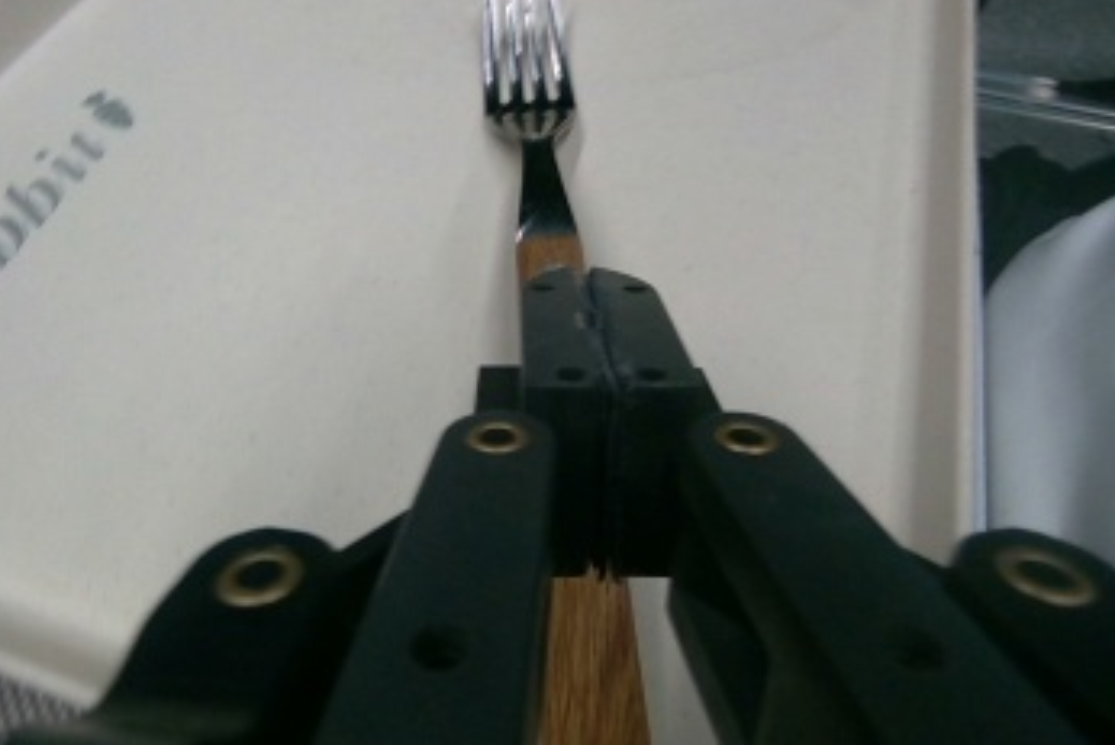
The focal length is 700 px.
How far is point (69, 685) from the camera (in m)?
0.108
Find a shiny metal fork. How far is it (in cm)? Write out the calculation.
Location: (526, 82)
Edges: (499, 126), (573, 121)
Apparent span = √((573 - 499)² + (126 - 121)²) = 74 px
Physical span ≈ 1.9 cm
Depth = focal length × physical span / apparent span = 700 × 1.9 / 74 = 18.0 cm
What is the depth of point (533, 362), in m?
0.085
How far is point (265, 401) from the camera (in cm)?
14.3
